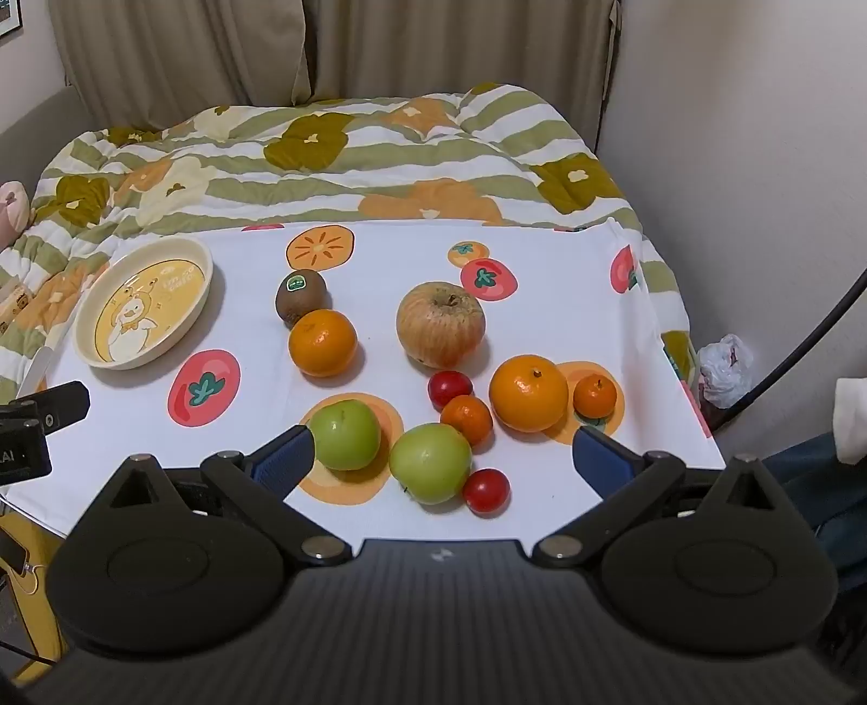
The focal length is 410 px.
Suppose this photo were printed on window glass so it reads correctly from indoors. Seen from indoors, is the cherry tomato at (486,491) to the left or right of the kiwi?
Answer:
right
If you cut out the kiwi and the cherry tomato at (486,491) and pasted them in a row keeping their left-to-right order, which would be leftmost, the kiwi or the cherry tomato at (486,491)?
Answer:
the kiwi
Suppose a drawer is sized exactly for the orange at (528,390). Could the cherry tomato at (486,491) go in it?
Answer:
yes
